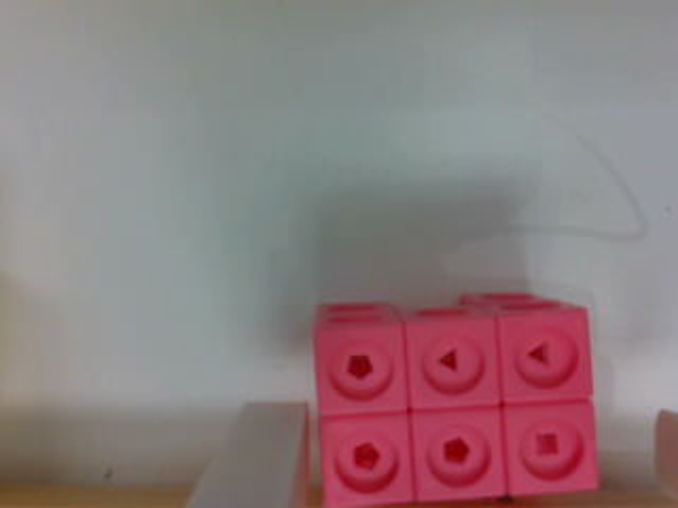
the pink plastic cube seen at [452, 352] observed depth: 14 cm
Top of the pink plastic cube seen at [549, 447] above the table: 4 cm
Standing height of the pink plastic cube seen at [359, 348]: 4 cm
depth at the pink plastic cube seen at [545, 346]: 14 cm
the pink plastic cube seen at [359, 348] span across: 2 cm
